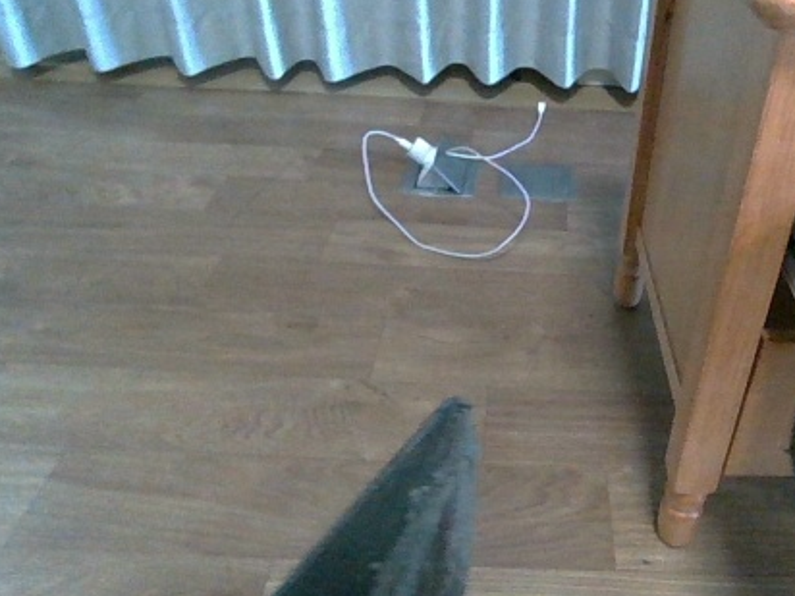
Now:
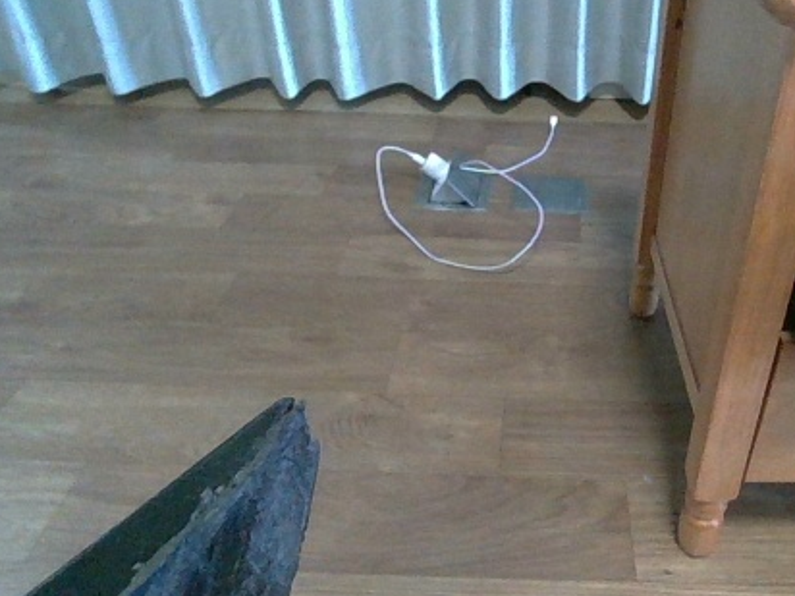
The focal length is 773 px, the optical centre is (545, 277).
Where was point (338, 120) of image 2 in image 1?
[324, 102]
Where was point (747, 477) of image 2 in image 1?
[726, 470]
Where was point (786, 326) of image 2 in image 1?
[766, 325]
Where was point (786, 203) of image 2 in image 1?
[770, 204]
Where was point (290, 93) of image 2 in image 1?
[276, 73]
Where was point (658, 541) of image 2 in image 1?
[638, 531]
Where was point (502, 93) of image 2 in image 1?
[490, 78]
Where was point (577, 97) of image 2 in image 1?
[566, 83]
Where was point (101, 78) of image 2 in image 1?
[82, 54]
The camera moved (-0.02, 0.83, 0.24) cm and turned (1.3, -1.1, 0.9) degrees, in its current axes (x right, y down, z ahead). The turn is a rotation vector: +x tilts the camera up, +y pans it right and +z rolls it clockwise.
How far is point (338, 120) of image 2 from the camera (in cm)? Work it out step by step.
In image 1: (324, 102)
Lens distortion: small
With the camera's turn undone = (324, 102) rotated by (-1.3, 1.1, -0.9) degrees = (338, 125)
Shift in y = 125 - 120 = 5 px, too small to triangulate
Depth by eye ≈ 148.7 cm
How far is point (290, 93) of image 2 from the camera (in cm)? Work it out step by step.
In image 1: (276, 73)
Lens distortion: small
With the camera's turn undone = (276, 73) rotated by (-1.3, 1.1, -0.9) degrees = (291, 97)
Shift in y = 97 - 93 = 4 px, too small to triangulate
Depth by eye ≈ 149.0 cm
